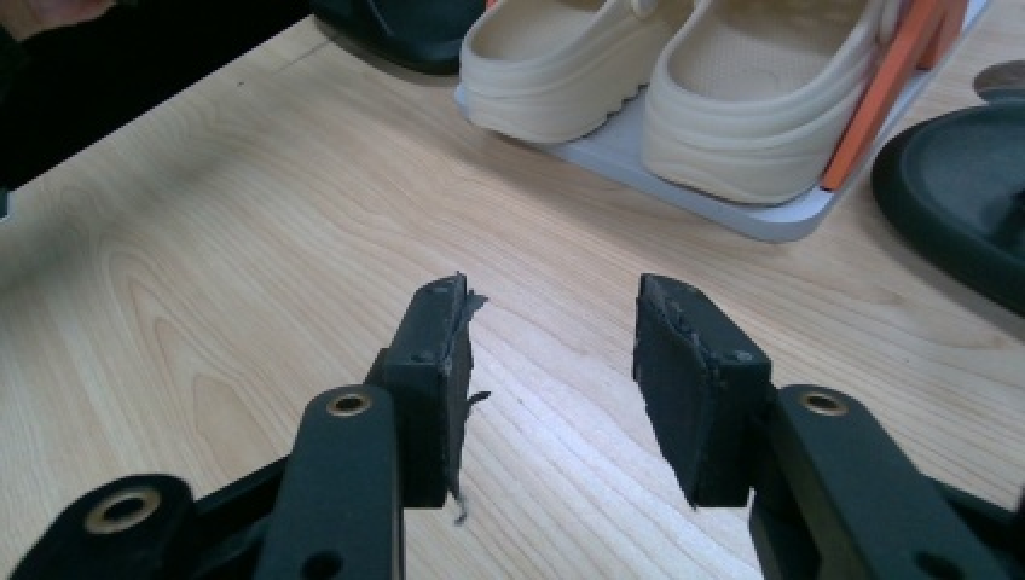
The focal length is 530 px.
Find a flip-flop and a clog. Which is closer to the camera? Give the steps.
Flip-flop: at (948, 170), depth ≈ 21.8 cm
Clog: at (762, 71), depth ≈ 25.3 cm
Depths: 21.8 < 25.3
Answer: flip-flop
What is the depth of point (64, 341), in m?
0.30
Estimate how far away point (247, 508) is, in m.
0.06
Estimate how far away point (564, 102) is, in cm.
27.4
